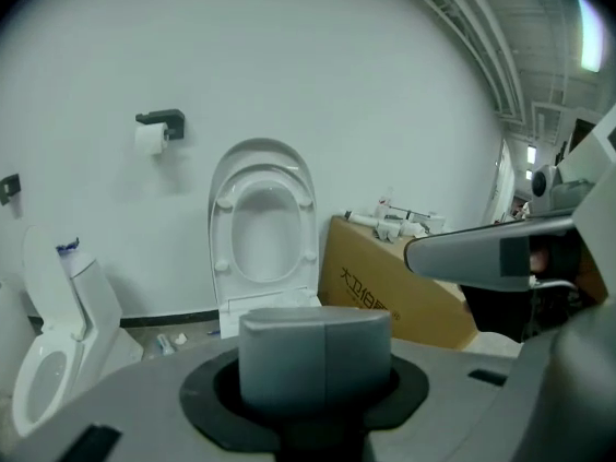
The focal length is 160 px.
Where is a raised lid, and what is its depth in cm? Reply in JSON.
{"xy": [264, 216], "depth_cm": 55.9}
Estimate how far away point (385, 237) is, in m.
0.698
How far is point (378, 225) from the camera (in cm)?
76.5
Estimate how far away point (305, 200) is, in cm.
51.5
